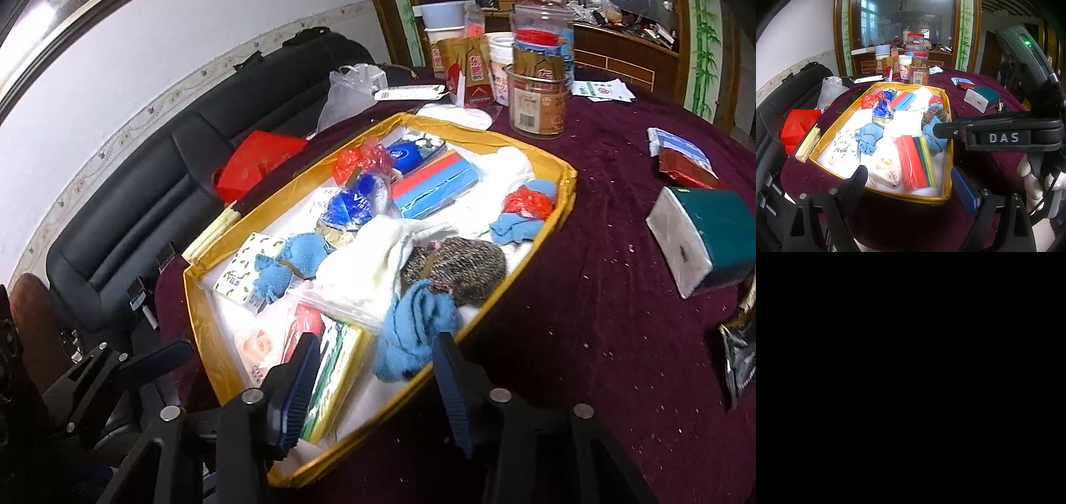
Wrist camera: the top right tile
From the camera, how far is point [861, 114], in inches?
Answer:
Depth: 10.8 in.
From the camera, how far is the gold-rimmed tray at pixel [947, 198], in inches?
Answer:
Depth: 4.8 in.
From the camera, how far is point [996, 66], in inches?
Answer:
Depth: 122.1 in.
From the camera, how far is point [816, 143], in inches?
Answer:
Depth: 8.5 in.
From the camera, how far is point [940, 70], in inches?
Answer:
Depth: 24.6 in.
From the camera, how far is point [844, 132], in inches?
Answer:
Depth: 8.5 in.
